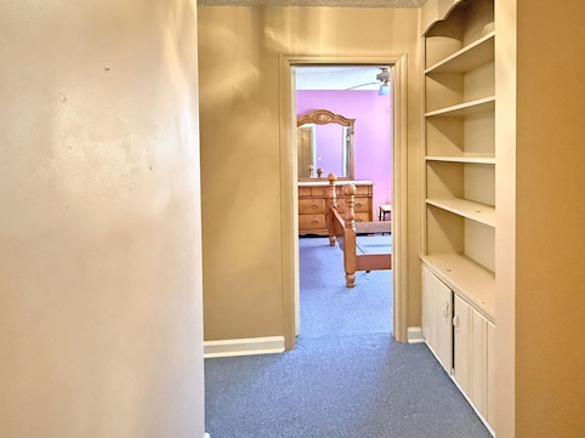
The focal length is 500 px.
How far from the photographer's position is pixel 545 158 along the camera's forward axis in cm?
177

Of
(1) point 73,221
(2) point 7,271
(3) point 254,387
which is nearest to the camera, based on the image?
(2) point 7,271

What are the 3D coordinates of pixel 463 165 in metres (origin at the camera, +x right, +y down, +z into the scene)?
(1.16, -0.36, 3.38)

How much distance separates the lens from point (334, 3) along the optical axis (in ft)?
10.3

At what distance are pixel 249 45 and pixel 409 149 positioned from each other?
1.25 m

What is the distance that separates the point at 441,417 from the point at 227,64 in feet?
7.85

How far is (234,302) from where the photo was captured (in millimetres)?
3333

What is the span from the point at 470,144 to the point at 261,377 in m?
2.00

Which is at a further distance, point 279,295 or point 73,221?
point 279,295

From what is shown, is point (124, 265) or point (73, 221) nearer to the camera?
point (73, 221)

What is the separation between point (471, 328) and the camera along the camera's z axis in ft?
8.19

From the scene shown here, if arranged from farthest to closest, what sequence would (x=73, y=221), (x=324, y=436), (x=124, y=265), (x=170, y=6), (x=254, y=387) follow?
(x=254, y=387) → (x=324, y=436) → (x=170, y=6) → (x=124, y=265) → (x=73, y=221)

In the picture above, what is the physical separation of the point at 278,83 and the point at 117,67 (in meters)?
2.20

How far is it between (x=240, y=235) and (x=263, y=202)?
0.89 ft

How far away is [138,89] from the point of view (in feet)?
4.20

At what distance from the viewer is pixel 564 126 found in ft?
5.80

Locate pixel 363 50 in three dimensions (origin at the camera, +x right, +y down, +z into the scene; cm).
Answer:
(47, -110, 327)

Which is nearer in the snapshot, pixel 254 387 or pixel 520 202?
pixel 520 202

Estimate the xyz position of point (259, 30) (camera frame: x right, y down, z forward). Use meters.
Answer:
(-0.21, -1.20, 3.20)

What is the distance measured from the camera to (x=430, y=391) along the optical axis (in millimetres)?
2750

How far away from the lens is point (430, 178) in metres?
3.38

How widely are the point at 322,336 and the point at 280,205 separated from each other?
1043mm

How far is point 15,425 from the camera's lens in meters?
0.66
